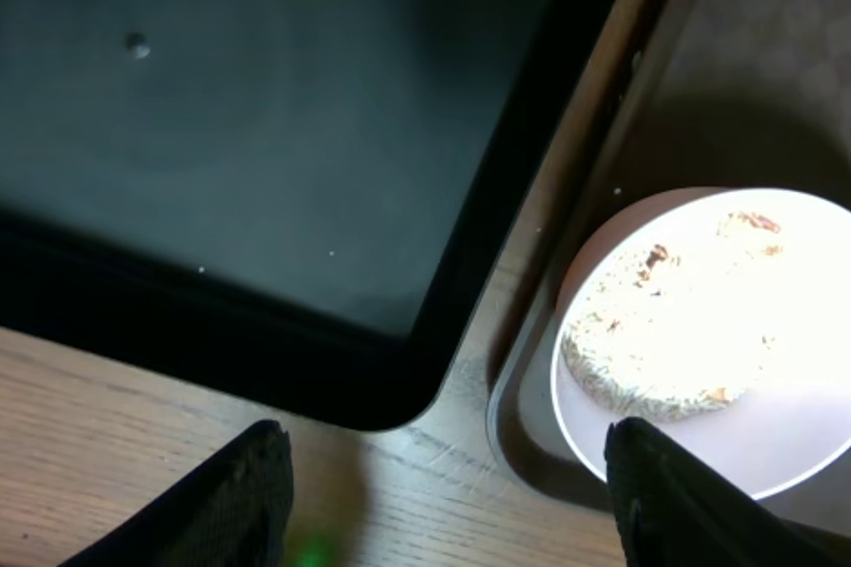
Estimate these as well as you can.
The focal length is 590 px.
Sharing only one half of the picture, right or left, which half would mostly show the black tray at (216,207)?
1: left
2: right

1

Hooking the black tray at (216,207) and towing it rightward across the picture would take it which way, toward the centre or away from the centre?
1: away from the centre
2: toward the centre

2

